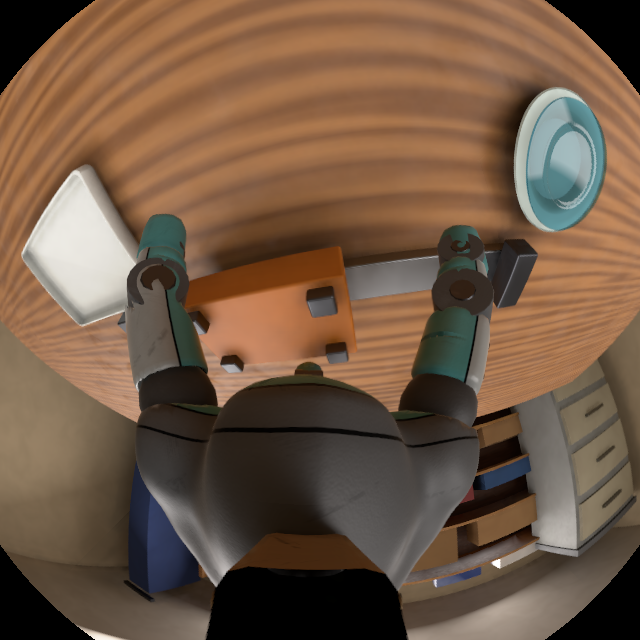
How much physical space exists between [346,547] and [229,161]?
6.47 inches

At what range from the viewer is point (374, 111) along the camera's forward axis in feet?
0.302

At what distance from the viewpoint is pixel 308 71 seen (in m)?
0.074

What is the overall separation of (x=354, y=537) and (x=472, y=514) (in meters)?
3.416

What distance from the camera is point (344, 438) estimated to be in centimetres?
2.8

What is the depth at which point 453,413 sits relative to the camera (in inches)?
1.99

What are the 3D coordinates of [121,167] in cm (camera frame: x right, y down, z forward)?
(-14.0, -10.8, 9.9)

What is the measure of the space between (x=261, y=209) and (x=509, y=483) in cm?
397.4

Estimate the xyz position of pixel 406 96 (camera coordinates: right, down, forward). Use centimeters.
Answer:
(4.8, -12.4, 8.2)

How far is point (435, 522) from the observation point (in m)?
0.040

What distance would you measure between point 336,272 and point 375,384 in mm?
264

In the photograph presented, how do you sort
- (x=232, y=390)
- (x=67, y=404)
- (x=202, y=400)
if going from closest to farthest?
(x=202, y=400) < (x=232, y=390) < (x=67, y=404)

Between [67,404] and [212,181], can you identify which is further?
[67,404]

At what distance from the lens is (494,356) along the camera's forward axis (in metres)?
0.303

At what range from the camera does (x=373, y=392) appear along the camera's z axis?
374 millimetres

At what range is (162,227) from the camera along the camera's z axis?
0.254ft

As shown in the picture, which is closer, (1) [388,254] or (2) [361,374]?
(1) [388,254]

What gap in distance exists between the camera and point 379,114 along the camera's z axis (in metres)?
0.093

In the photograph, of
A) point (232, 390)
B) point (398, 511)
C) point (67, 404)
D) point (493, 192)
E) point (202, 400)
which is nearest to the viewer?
point (398, 511)

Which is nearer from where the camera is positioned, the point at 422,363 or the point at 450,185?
the point at 422,363

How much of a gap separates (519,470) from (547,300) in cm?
315.2

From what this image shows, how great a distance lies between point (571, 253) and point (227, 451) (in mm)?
328

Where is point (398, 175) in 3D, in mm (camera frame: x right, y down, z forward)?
(49, -90, 122)
